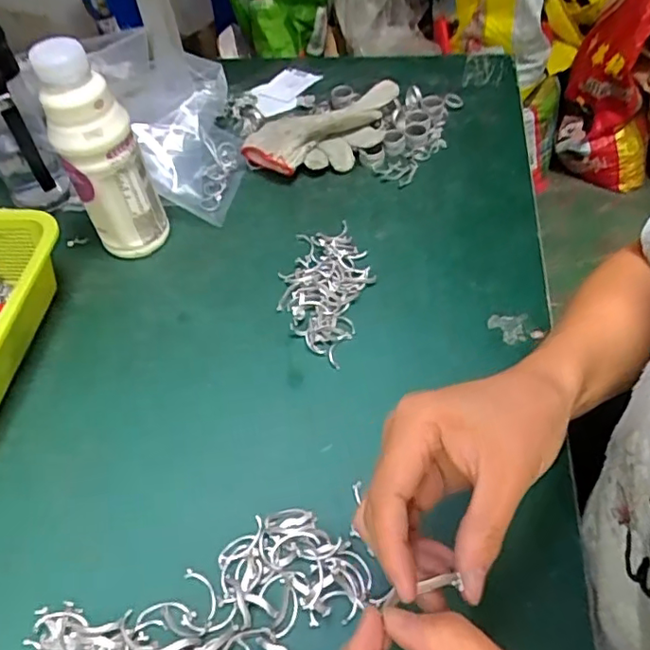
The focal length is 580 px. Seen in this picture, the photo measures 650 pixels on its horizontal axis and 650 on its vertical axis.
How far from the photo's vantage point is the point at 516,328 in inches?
18.91

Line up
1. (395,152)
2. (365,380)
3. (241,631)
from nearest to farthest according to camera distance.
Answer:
(241,631), (365,380), (395,152)

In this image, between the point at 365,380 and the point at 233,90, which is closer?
the point at 365,380

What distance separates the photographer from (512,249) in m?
0.543

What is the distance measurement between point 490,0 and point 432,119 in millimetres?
948

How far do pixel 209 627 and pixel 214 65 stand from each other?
1.985ft

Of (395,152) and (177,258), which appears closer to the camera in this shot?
(177,258)

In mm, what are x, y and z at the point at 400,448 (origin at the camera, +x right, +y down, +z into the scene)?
(32, 52, 239)

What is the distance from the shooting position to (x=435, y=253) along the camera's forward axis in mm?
551

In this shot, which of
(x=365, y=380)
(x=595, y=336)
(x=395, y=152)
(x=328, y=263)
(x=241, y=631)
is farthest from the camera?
(x=395, y=152)

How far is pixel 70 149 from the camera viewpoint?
475mm

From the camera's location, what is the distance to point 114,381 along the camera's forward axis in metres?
0.497

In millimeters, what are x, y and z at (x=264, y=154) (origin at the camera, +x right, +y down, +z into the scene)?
(-65, -183, 620)

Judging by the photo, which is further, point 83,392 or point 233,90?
point 233,90

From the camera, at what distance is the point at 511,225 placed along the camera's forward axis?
1.845ft

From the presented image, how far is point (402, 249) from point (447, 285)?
0.203 feet

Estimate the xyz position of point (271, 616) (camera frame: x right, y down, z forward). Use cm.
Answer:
(-3.3, 17.9, 35.5)

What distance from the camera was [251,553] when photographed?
377mm

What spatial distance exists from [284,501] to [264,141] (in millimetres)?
399

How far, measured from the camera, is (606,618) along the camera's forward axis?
1.094 ft

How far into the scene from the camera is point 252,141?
637 millimetres

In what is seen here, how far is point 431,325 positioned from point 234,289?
0.607 ft

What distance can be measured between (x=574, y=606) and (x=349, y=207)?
405mm
